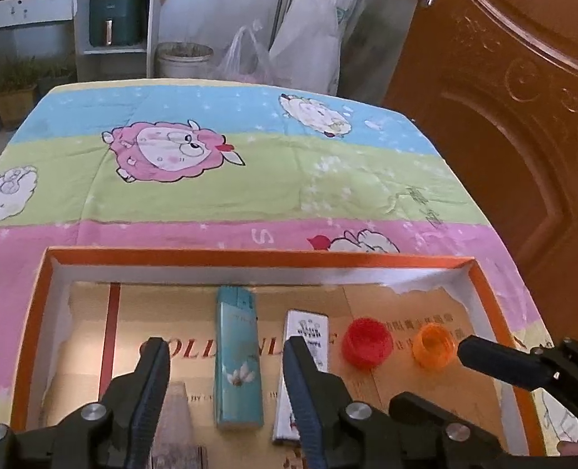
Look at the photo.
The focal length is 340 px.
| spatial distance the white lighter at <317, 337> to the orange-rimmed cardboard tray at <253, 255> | 5.8 centimetres |
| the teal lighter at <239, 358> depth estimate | 16.1 centimetres |
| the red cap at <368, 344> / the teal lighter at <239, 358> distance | 7.7 centimetres |
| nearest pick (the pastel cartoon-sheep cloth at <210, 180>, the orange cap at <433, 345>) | The orange cap |
